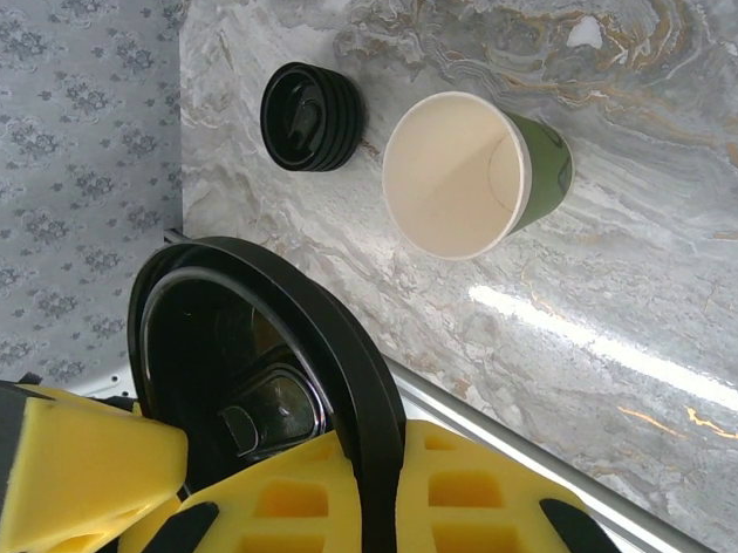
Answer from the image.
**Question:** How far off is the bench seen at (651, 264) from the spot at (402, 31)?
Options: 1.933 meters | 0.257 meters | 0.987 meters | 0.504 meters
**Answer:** 0.257 meters

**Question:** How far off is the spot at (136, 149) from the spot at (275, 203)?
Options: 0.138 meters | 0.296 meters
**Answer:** 0.296 meters

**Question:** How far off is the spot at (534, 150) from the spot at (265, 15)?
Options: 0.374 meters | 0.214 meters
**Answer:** 0.374 meters

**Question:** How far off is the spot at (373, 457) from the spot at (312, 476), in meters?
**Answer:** 0.011 meters

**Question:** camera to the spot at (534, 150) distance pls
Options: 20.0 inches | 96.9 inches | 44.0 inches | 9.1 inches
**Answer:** 9.1 inches

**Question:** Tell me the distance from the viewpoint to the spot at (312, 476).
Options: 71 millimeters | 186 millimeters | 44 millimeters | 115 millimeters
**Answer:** 71 millimeters

